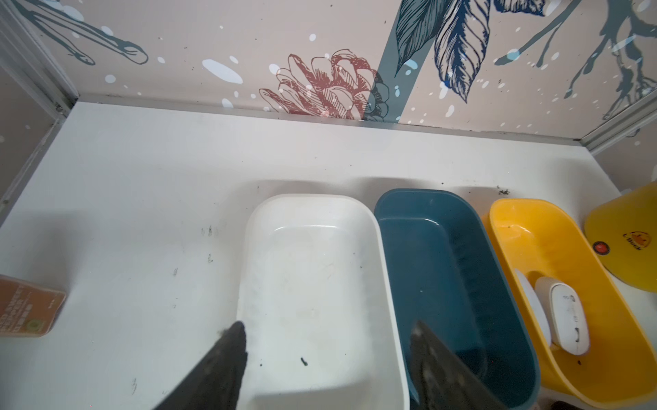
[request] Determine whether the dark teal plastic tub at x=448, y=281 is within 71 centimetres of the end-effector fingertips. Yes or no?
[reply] yes
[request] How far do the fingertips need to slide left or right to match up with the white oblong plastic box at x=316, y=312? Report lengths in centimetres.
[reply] 1.4 centimetres left
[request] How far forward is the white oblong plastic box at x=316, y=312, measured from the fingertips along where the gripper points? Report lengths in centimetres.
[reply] 14.0 centimetres
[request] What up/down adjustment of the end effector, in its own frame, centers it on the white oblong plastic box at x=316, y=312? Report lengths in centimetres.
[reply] 16.4 centimetres down
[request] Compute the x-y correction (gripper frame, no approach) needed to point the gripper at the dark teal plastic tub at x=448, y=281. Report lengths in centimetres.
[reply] 18.2 centimetres right, 16.9 centimetres down
